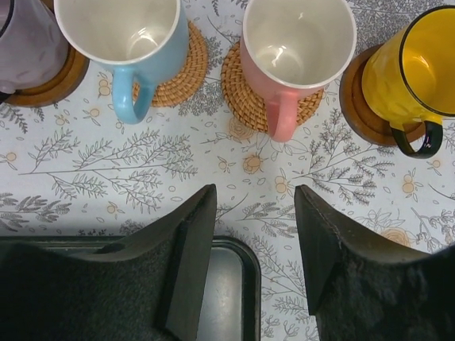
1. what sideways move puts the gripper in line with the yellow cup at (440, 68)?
right: 183 millimetres
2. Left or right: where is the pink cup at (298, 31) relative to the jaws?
right
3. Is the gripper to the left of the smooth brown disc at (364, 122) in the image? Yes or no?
yes
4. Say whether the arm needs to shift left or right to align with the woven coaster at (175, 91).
left
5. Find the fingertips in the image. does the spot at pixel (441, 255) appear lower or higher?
lower
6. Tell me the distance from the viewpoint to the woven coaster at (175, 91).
308 millimetres
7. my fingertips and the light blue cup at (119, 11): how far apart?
214 millimetres
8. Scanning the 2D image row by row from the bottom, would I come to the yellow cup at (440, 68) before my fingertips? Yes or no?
no
